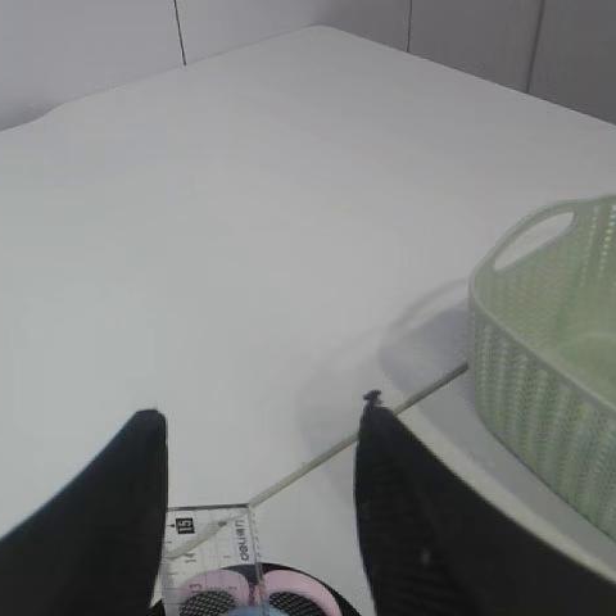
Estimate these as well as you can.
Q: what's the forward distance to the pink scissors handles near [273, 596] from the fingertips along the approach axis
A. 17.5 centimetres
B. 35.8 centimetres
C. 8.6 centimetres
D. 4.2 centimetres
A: D.
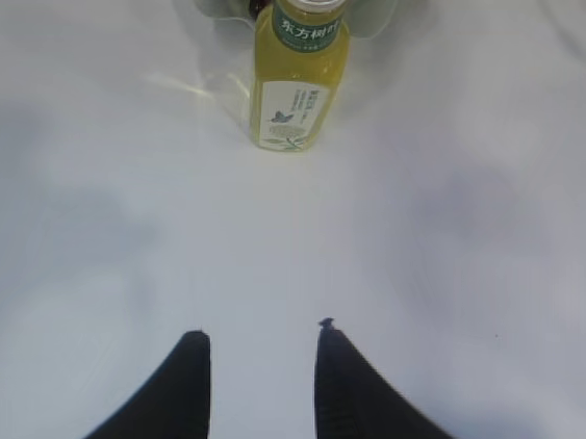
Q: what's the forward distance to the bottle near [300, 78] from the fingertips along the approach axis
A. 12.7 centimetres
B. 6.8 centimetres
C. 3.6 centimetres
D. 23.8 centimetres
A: D.
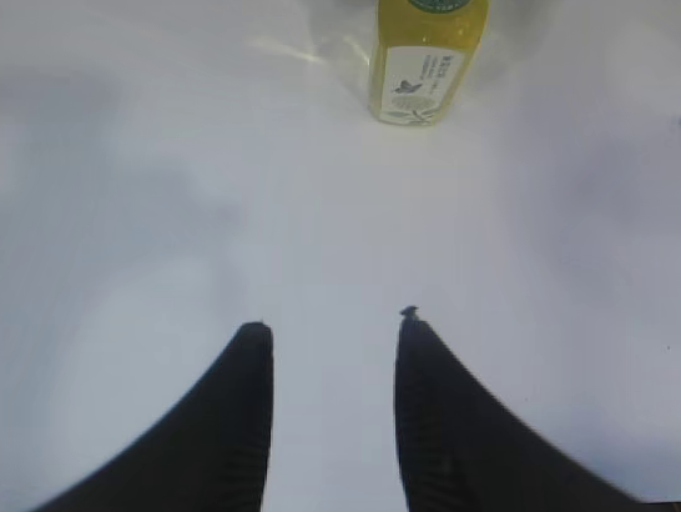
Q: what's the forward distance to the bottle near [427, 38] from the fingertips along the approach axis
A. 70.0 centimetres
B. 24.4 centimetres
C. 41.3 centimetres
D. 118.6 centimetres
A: B.
